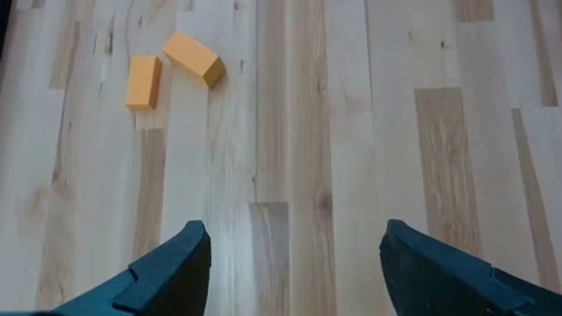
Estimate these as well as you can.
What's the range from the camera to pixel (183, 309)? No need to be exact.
8cm
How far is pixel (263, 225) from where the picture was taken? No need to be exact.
37cm
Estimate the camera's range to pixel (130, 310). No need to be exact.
6cm
